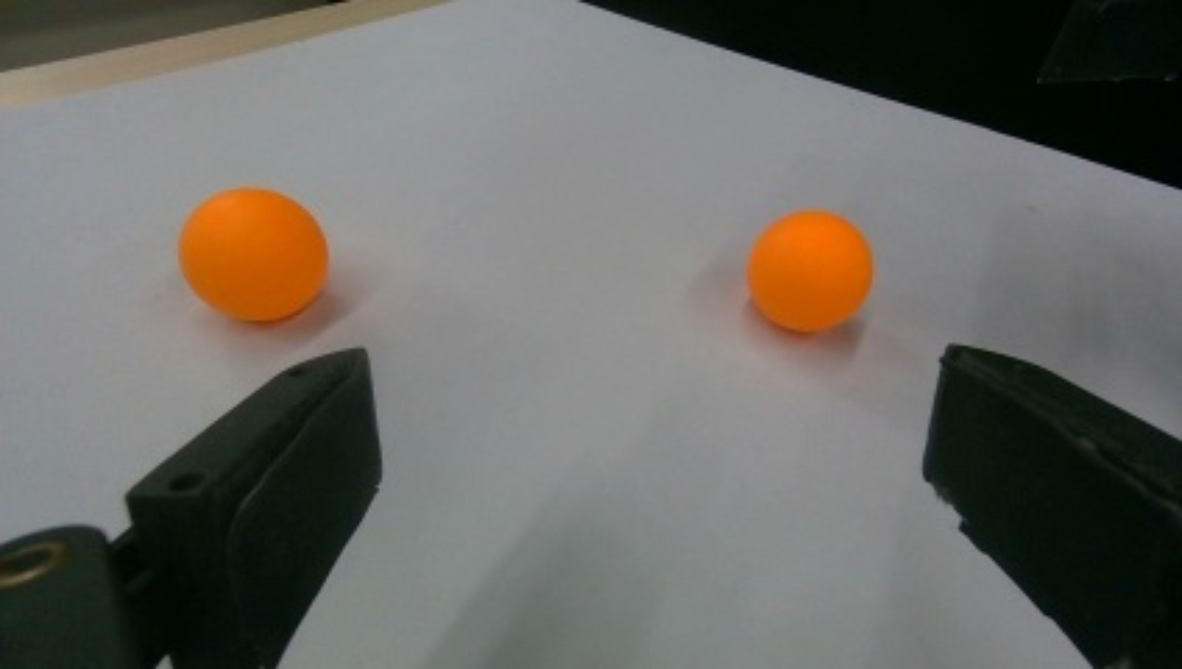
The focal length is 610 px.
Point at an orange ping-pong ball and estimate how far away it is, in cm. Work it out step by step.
Location: (252, 238)
Endpoints: (253, 188), (253, 319)
Size in pixels = 319 - 188 = 131 px
Actual size: about 3.8 cm
Distance = focal length * actual size / size in pixels = 610 * 3.8 / 131 = 17.7 cm
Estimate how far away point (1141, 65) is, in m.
0.172
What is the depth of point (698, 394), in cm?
18.7
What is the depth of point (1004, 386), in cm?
7.2
